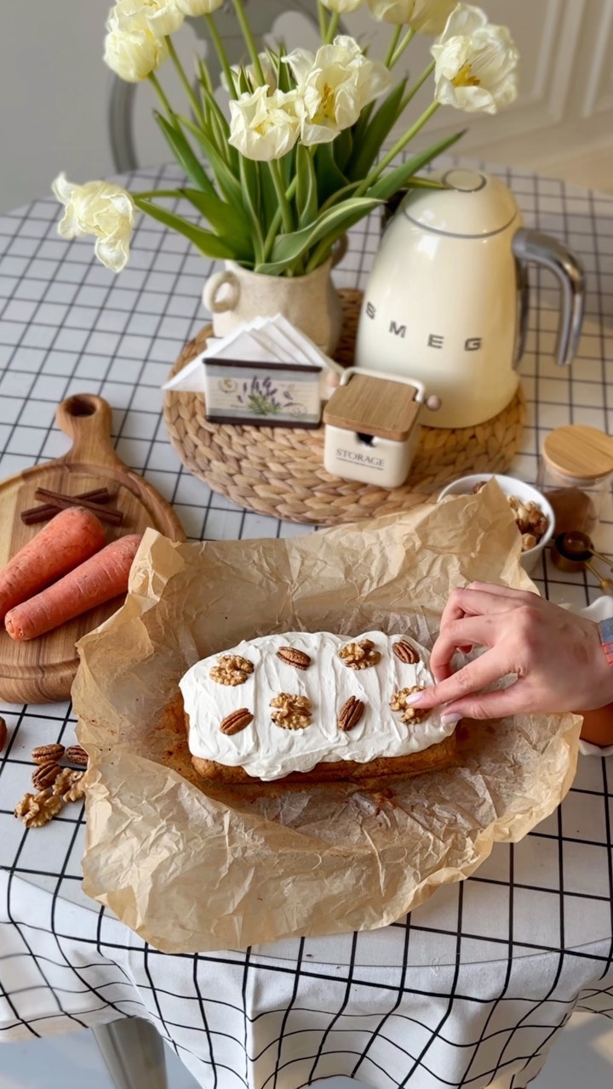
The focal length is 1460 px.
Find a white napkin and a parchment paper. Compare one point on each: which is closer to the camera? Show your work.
White napkin: at (257, 350), depth ≈ 141.5 cm
Parchment paper: at (322, 828), depth ≈ 117.7 cm
Depths: 117.7 < 141.5
Closer to the camera: parchment paper
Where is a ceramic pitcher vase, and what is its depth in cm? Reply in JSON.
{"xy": [275, 299], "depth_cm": 142.7}
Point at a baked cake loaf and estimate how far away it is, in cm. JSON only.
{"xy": [313, 710], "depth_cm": 121.6}
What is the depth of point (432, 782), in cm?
121.2
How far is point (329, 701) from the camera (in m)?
1.220
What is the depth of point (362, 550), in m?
1.292
